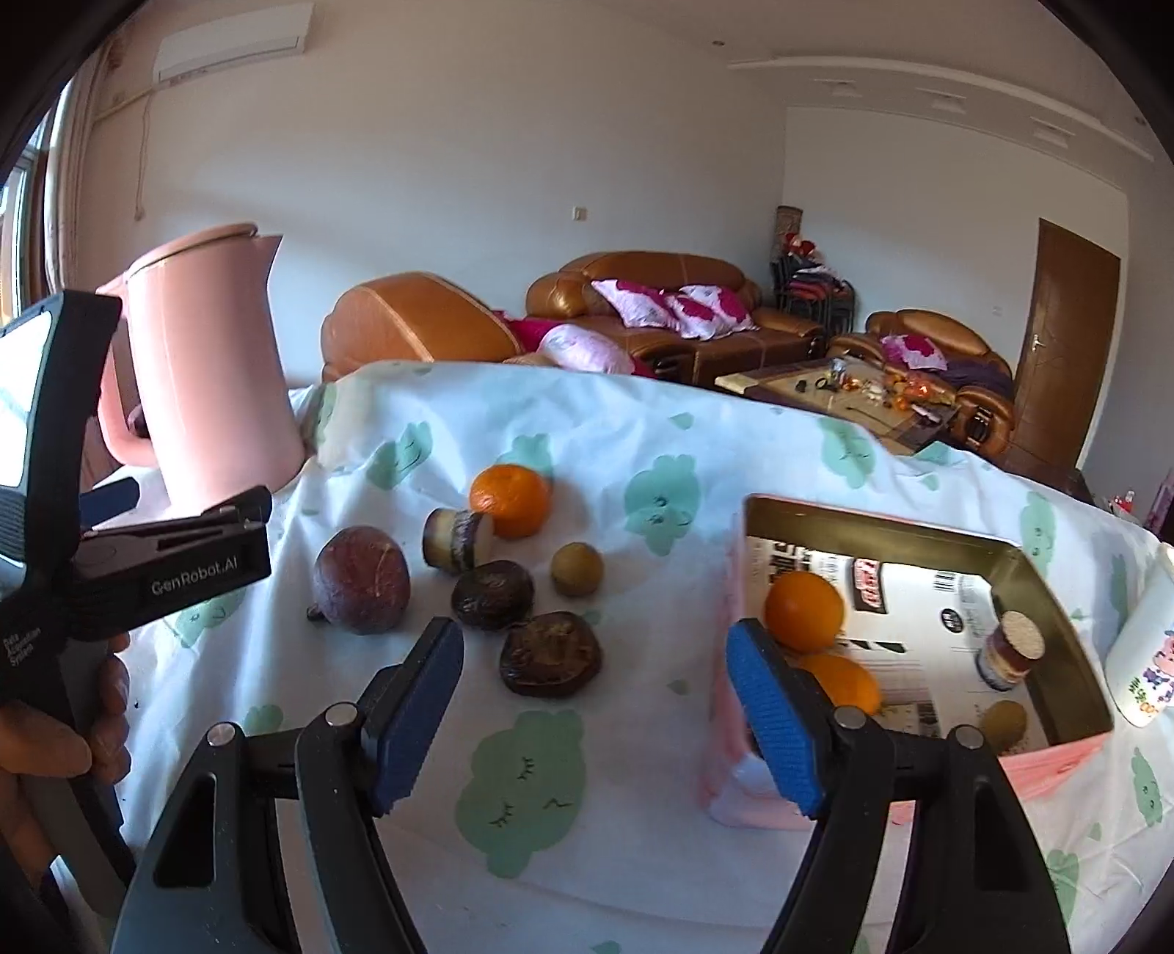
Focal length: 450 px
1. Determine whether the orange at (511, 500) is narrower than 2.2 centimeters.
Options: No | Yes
No
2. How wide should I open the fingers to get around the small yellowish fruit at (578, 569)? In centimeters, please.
2.7 centimeters
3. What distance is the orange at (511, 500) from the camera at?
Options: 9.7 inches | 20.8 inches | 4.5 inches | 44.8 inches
9.7 inches
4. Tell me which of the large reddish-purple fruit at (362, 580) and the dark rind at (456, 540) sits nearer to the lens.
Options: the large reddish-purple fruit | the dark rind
the large reddish-purple fruit
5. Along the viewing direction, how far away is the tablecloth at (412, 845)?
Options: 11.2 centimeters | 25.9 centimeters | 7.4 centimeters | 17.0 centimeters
11.2 centimeters
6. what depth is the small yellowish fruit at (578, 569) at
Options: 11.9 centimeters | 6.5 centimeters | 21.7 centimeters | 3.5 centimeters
21.7 centimeters
